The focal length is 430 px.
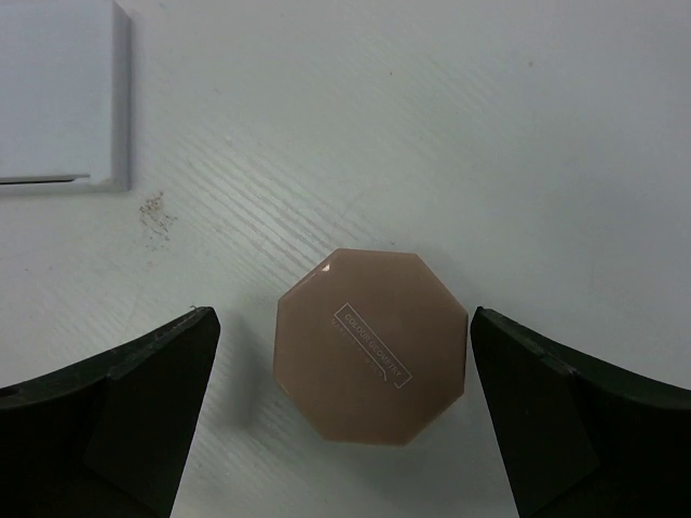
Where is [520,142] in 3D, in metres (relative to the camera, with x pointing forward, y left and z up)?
(0.171, -0.073, 0.046)

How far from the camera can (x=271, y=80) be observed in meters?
0.174

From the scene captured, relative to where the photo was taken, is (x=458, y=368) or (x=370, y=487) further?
(x=370, y=487)

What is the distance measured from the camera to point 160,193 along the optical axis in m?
0.172

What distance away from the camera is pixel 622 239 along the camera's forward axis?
0.552 ft

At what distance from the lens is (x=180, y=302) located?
0.168 meters

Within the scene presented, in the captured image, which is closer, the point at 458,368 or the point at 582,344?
the point at 458,368

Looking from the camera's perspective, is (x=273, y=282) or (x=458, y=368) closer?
(x=458, y=368)

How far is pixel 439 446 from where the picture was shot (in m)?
0.164

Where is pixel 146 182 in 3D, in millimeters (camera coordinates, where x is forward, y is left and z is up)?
(172, 79, 30)

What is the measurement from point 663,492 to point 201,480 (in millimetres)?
153

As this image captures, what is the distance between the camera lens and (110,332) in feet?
0.551

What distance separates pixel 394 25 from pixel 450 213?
82 millimetres

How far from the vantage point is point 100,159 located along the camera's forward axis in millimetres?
162

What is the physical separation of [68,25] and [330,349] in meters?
0.163

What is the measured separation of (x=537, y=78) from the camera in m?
0.173

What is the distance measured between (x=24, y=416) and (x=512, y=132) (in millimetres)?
176

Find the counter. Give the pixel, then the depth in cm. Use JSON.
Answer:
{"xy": [454, 97], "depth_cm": 17.3}
